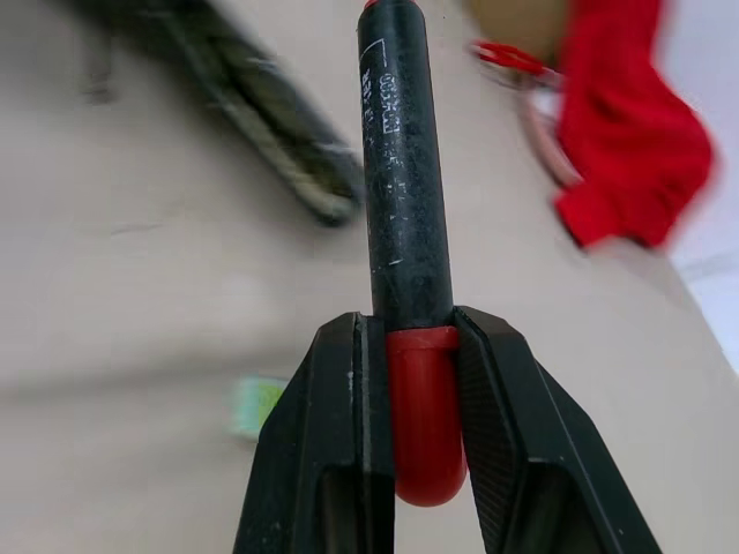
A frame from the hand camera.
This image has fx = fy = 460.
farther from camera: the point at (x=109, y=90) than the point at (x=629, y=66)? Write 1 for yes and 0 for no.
0
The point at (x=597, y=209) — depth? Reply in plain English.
It's about 45.6 cm away.
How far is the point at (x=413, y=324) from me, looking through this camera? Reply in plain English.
I'd say 8.8 cm.
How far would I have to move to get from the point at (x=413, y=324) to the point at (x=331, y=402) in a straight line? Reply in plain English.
Roughly 2.9 cm in a straight line.
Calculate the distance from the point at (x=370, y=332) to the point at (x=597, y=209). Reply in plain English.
It comes to 44.8 cm.
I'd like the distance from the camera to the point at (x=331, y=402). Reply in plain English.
The depth is 6.4 cm.
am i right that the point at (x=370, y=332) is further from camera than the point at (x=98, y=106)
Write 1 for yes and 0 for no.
0
